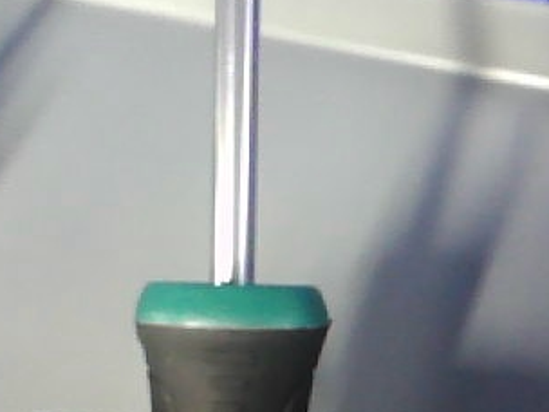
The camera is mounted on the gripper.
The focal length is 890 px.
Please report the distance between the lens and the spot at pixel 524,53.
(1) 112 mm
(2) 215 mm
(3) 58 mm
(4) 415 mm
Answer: 2
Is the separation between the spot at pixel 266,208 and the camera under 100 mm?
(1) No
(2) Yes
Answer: 1
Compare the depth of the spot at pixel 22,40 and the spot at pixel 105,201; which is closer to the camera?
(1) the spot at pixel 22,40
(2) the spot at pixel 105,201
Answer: 2
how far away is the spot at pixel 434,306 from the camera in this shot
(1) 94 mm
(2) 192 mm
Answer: 2
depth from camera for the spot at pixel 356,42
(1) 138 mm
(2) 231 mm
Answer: 2
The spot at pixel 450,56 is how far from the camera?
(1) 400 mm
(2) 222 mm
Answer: 2
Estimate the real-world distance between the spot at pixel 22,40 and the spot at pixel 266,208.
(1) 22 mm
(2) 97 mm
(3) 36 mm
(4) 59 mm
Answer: 2
